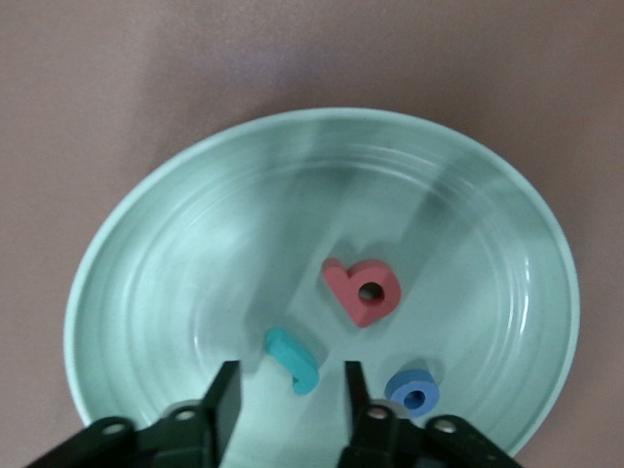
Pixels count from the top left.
How far away does the green plate at (147, 253) sit from the point where this was shot in mm? Just the number. Answer: 142
Who's closer to the camera, the point at (564, 88) or the point at (322, 399)? Answer: point at (564, 88)
how far away is the point at (199, 412) from the camera in this shot
I need it in mm. Just the number. Answer: 117
